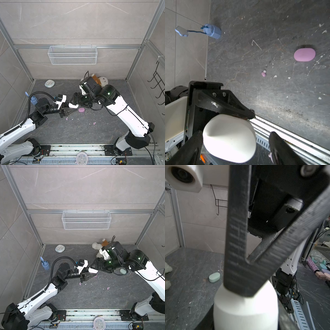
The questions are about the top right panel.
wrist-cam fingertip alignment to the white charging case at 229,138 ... Left 0.006 meters, then down 0.007 meters
